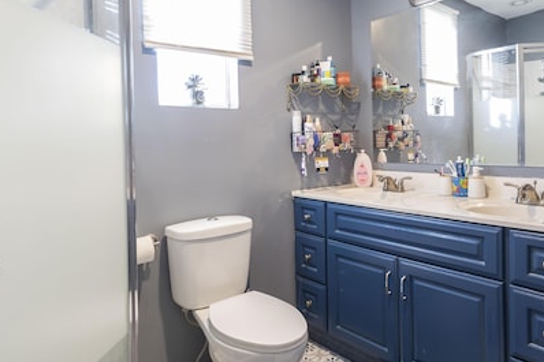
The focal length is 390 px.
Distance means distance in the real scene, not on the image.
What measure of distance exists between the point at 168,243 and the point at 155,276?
0.59ft

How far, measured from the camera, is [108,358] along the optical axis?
4.42 feet

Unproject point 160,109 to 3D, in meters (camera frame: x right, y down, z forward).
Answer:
(-0.51, -0.34, 1.86)

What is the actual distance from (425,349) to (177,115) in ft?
5.01

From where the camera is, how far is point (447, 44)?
79.2 inches

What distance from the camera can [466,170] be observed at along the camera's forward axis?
6.28ft

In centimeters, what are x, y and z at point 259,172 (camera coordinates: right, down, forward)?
(-6, -5, 218)

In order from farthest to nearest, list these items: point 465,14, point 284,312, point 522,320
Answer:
point 465,14 > point 284,312 > point 522,320

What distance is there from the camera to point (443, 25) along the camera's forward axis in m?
2.01

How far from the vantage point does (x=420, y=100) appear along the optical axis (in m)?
2.18

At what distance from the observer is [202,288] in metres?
1.82

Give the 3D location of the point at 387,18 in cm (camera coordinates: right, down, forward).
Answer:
(72, -101, 228)

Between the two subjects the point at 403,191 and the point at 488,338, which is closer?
the point at 488,338

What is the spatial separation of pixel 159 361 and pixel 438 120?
187 cm

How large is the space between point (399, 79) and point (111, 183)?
1718 mm

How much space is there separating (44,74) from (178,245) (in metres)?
0.98

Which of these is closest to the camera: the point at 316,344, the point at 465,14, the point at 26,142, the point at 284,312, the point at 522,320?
the point at 26,142

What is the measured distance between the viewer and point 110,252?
4.37 ft

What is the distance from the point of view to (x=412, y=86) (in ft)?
7.26

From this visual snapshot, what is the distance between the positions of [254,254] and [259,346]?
801 mm

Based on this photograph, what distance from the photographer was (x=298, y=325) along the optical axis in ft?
4.96

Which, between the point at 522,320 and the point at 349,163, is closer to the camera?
the point at 522,320

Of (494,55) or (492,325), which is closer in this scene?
(492,325)
